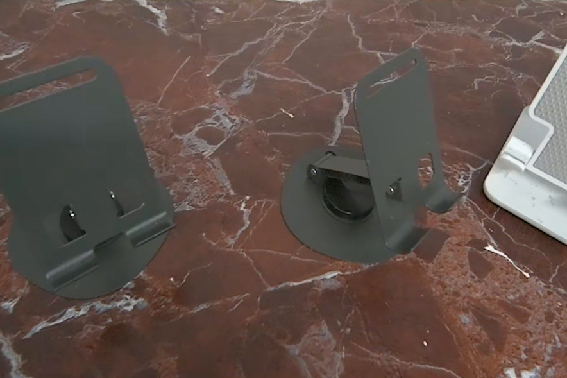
- Within the frame, could more equal-width items be lined up side by side to the right of the grey stand at pixel (x=62, y=150) than to its left?
- yes
- Suppose the grey stand at pixel (x=62, y=150) gets nudged to the left in the picture; would it end up more centred?
- no
